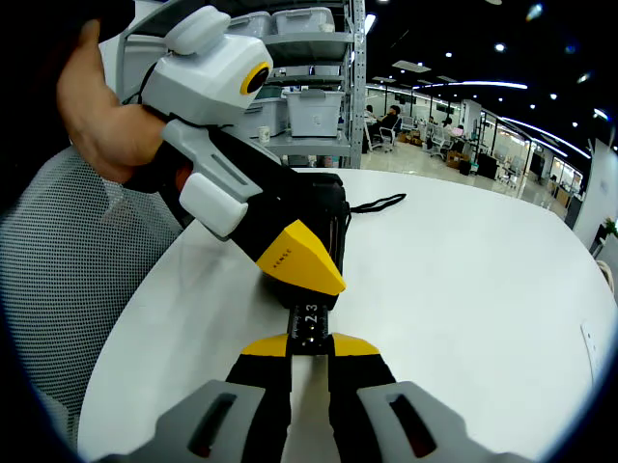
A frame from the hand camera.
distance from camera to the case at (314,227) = 4.7 inches.
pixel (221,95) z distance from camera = 3.4 inches.
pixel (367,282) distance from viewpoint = 6.6 inches.
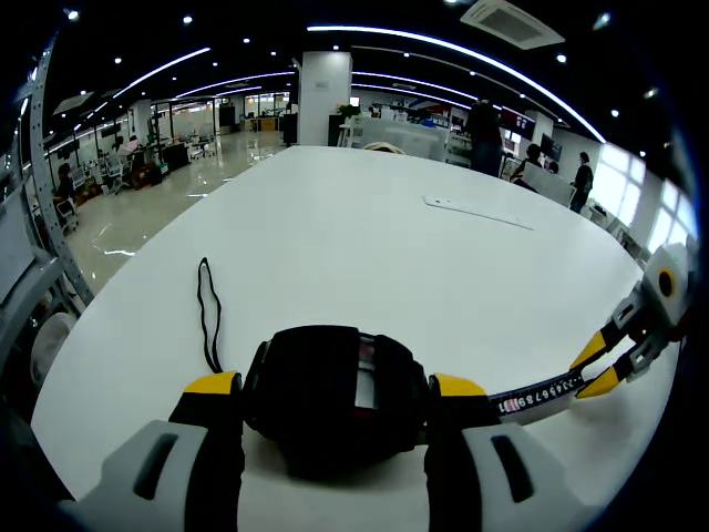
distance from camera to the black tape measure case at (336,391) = 2.7 inches.
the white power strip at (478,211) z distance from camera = 17.7 inches.
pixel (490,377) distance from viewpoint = 6.0 inches.
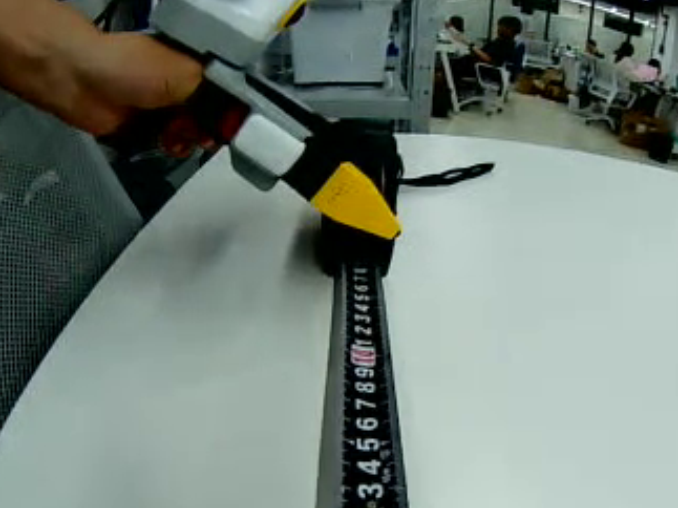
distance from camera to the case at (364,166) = 9.7 inches.
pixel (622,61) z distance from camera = 157.0 inches.
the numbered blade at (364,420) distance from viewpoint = 5.8 inches.
